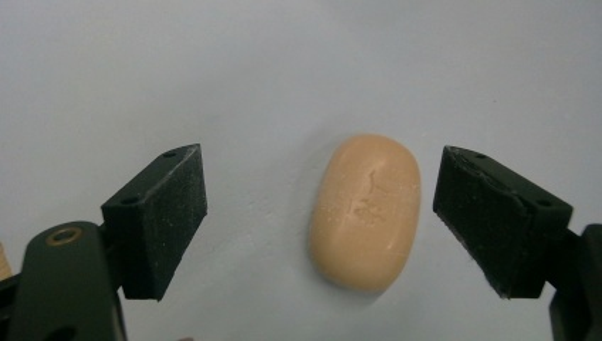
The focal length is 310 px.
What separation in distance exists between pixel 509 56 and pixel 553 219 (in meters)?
0.24

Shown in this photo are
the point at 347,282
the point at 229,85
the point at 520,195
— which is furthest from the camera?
the point at 229,85

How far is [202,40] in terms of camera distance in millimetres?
229

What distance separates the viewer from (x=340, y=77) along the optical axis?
0.753 feet

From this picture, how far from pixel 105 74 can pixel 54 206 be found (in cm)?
9.4

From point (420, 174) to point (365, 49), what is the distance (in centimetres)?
10.8

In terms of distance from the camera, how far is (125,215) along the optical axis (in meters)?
0.07

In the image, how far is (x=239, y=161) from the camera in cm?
19.8

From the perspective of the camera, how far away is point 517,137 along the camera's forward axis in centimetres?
22.6

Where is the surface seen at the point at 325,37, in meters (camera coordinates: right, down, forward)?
(0.019, -0.105, 0.242)

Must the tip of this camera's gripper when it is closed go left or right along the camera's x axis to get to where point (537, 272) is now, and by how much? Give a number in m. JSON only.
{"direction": "right", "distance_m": 0.051}

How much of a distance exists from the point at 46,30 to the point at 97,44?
0.124 feet

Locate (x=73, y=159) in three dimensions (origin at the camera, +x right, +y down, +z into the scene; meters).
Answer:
(-0.140, -0.007, 0.188)

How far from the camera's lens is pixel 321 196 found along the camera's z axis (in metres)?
0.17

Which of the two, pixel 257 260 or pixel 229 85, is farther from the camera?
pixel 229 85

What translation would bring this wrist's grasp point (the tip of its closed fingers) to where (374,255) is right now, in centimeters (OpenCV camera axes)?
(3.3, 4.8, 5.2)

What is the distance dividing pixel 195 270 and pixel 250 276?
31mm

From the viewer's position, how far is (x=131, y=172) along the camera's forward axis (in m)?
0.19

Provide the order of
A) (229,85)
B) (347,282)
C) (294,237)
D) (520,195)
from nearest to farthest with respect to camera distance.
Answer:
1. (520,195)
2. (347,282)
3. (294,237)
4. (229,85)

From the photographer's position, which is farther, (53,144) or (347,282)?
(53,144)

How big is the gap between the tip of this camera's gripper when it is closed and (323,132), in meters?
0.11

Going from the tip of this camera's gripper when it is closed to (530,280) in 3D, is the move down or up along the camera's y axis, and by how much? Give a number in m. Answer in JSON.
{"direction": "down", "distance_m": 0.031}

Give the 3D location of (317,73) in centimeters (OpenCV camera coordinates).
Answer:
(1.2, -7.2, 22.9)

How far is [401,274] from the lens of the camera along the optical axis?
0.596 ft

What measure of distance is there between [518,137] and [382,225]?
143 millimetres

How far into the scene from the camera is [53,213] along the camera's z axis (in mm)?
175

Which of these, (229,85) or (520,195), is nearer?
(520,195)
